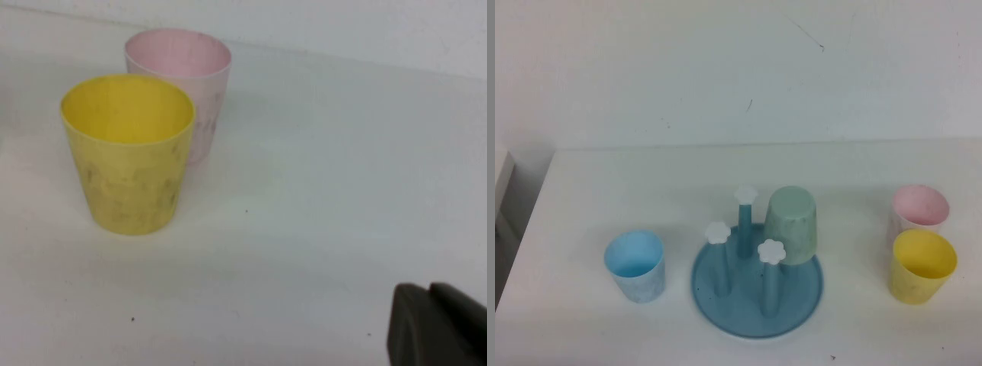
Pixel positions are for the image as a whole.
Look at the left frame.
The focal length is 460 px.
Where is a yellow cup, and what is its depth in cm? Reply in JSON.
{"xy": [130, 151], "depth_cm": 24.7}
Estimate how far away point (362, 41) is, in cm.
56.2
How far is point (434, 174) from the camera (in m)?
0.41
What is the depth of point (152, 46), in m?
0.36
